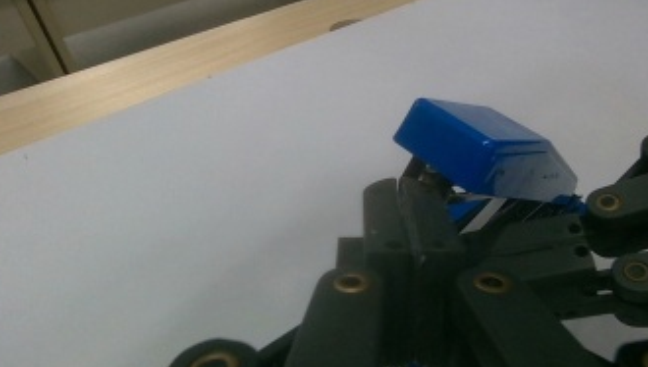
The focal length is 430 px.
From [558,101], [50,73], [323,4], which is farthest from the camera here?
[50,73]

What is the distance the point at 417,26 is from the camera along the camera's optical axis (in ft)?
1.10

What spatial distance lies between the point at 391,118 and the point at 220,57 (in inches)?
6.45

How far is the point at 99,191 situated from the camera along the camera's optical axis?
21.2 cm

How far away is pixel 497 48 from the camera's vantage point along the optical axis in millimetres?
312

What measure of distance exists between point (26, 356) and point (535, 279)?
6.65 inches

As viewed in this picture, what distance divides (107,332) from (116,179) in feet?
0.27

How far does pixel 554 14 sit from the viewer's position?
1.154 ft

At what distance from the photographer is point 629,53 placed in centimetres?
30.7

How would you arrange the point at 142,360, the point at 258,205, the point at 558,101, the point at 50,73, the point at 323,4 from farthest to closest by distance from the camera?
the point at 50,73, the point at 323,4, the point at 558,101, the point at 258,205, the point at 142,360

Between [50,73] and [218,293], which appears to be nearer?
[218,293]

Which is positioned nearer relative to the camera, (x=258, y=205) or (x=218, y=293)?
(x=218, y=293)

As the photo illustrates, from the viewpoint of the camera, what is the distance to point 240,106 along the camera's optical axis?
10.22 inches

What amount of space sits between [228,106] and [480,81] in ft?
0.54

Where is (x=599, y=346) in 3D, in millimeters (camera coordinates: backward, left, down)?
(-151, -104, 61)

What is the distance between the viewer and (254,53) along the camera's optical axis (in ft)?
1.14

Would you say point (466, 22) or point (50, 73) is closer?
point (466, 22)

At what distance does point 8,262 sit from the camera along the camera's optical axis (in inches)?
7.25

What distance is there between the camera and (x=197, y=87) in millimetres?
275

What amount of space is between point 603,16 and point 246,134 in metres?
0.33

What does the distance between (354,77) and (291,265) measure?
0.494 ft

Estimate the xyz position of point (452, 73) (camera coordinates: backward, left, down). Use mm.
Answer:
(-287, -88, -75)

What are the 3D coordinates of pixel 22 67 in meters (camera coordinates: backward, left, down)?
(-1.196, 0.801, -0.309)
